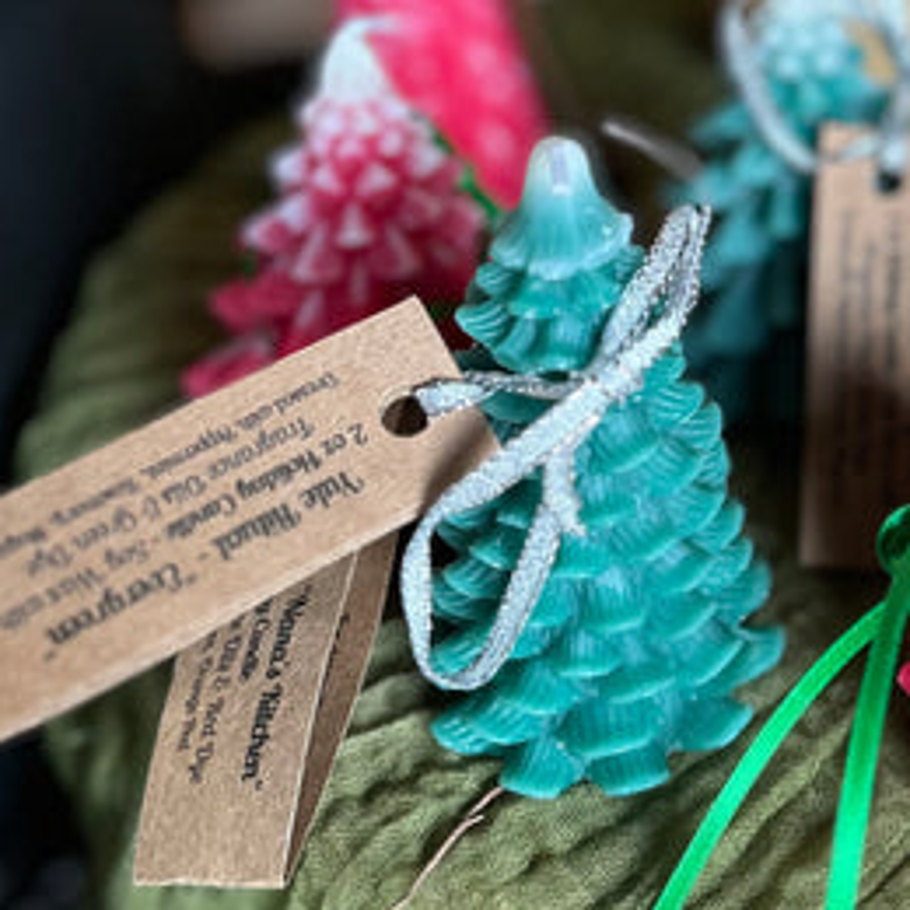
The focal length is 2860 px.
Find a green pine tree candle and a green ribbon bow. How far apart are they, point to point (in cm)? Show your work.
Green pine tree candle: at (628, 540), depth ≈ 31.8 cm
Green ribbon bow: at (852, 824), depth ≈ 30.7 cm
Gap in the image plane ≈ 3.8 cm
Depth gap = 31.8 − 30.7 = 1.1 cm
Distance = √(gap in the image plane² + depth gap²) = √(3.8² + 1.1²) = 4.0 cm
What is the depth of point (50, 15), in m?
0.42
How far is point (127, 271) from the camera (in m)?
0.42
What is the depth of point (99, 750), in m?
0.38
